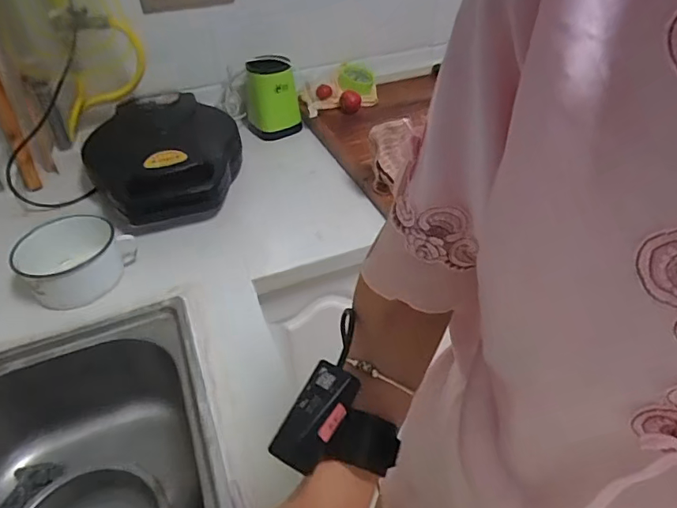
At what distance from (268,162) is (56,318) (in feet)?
1.67

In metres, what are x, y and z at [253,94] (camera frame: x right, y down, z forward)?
(-0.213, -0.404, 1.214)

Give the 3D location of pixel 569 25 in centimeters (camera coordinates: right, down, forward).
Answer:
(7.8, -7.7, 16.2)

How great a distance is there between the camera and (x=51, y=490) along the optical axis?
67.7cm

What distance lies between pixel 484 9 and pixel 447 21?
160.9 centimetres

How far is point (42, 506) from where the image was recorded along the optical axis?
66.4 cm

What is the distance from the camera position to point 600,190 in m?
0.18

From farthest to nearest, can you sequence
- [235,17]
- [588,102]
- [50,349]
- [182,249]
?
[235,17] → [182,249] → [50,349] → [588,102]

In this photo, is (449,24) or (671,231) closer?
(671,231)

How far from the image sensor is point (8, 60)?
3.022ft

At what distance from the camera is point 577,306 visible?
21.0 cm

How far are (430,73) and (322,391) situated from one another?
1.31m

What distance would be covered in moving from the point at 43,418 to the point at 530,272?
33.06 inches

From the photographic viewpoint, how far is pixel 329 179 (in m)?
1.02

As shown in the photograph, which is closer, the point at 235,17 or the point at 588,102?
the point at 588,102

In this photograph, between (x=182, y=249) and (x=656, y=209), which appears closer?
(x=656, y=209)

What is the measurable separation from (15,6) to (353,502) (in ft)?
3.35

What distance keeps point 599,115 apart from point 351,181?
2.853ft

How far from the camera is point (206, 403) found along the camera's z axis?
0.64m

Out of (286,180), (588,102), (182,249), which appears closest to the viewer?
(588,102)

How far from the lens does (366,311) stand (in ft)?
1.25

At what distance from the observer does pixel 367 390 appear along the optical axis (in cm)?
36.1

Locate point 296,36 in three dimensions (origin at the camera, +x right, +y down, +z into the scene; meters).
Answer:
(-0.120, -0.627, 1.377)
